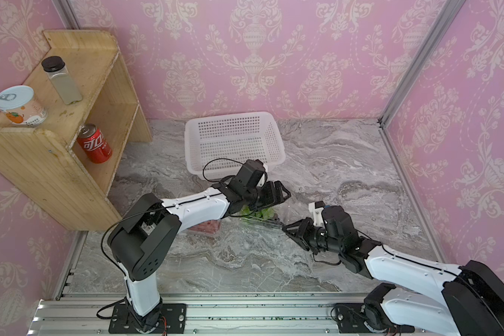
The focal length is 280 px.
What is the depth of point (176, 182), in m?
1.04
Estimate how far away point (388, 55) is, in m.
1.02
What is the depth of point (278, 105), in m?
1.20
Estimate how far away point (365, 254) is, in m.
0.62
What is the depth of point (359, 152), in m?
1.12
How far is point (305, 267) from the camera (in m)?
0.84
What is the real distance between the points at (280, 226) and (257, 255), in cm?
11.7
